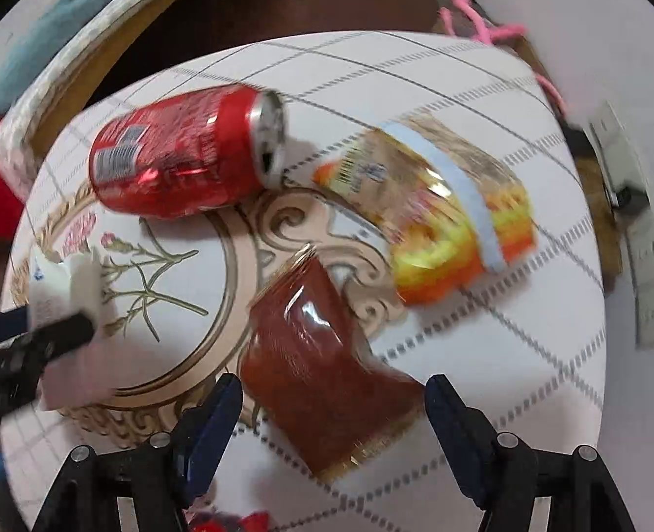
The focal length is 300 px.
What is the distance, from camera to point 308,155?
0.555 feet

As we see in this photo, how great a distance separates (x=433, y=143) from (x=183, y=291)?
147 mm

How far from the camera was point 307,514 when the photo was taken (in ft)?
0.366

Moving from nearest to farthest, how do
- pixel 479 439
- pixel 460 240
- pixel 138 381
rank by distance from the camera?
pixel 479 439 < pixel 460 240 < pixel 138 381

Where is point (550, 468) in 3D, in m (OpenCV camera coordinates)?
(0.058, 0.050, 0.048)

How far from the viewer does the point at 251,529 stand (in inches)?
4.12

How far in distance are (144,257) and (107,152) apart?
73 millimetres

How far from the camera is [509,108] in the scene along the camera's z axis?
0.163 metres

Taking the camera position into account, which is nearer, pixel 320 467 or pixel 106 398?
pixel 320 467

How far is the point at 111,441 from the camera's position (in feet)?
0.450

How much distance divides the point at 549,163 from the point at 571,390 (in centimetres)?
13.5

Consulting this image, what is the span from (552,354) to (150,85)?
401 mm

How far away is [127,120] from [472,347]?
0.216m

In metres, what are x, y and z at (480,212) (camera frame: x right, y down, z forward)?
(0.055, -0.020, 0.098)

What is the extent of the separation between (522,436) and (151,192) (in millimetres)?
219

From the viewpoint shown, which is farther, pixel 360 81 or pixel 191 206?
pixel 360 81

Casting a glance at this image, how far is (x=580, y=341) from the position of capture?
0.114 meters

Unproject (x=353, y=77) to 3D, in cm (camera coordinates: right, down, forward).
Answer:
(1.8, -13.7, 18.7)

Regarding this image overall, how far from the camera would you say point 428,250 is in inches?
3.94

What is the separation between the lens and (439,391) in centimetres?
8.4

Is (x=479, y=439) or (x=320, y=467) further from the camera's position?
(x=320, y=467)

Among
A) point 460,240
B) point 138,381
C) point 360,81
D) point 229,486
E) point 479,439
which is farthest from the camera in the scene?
point 360,81

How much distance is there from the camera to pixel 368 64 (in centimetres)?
19.1
